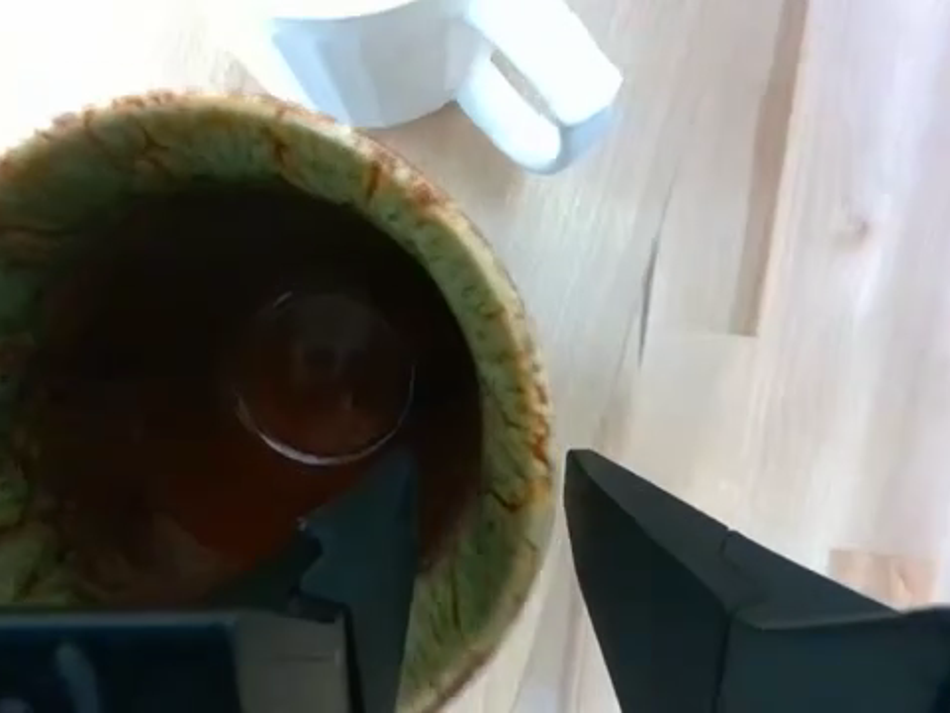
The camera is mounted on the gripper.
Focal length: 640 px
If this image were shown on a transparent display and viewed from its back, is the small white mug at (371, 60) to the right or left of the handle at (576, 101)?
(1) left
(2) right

(2) right

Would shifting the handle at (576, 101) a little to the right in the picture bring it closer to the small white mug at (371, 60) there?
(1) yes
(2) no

(2) no

